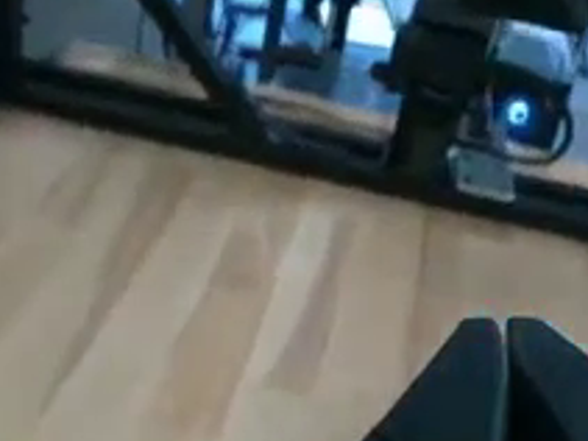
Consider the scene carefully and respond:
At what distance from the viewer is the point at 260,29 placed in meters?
2.717

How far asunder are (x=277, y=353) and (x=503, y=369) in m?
0.472

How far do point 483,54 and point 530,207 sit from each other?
5.65 inches

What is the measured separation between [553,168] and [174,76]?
0.368 metres

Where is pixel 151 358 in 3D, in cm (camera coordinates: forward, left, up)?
(53.2, 7.7, -7.7)

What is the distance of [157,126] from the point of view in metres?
0.783

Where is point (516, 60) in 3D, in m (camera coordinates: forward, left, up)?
(0.702, -0.176, 0.126)

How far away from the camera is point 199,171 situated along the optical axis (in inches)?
29.71

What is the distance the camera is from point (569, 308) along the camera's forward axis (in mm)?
657

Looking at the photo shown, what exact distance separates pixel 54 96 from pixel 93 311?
290 millimetres

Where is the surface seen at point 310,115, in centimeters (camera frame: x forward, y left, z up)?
(84.0, -1.8, 9.5)

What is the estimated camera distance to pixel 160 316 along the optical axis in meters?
0.570

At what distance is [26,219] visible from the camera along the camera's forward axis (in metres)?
0.645

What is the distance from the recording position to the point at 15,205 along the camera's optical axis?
25.86 inches

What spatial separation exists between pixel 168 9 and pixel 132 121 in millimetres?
103

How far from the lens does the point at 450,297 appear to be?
64.3 cm

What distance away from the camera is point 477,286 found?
665 mm
